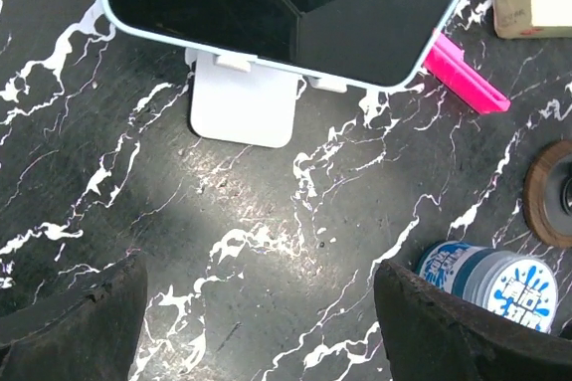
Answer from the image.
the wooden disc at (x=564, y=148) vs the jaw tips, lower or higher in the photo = higher
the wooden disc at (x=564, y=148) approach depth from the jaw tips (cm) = 19
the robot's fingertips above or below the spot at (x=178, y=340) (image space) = above
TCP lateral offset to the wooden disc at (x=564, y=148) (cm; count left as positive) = -25
